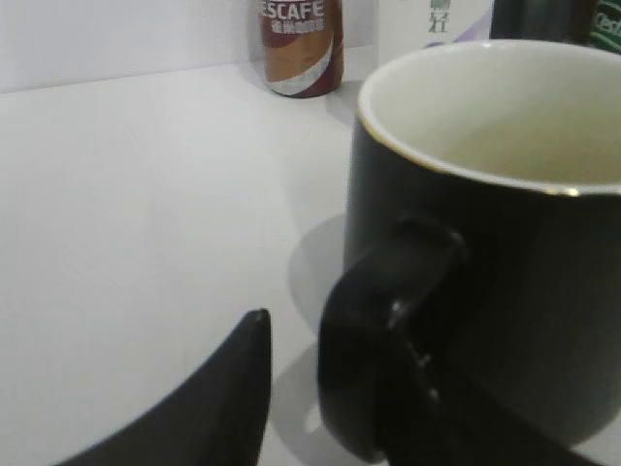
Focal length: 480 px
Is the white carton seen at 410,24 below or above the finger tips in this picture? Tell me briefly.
The white carton seen at 410,24 appears above the finger tips in the picture.

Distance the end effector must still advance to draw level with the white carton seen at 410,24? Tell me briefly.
151 mm more.

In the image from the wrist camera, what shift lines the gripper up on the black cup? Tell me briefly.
About 30 mm right and 18 mm up.

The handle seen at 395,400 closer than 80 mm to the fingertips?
yes

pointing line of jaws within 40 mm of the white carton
no

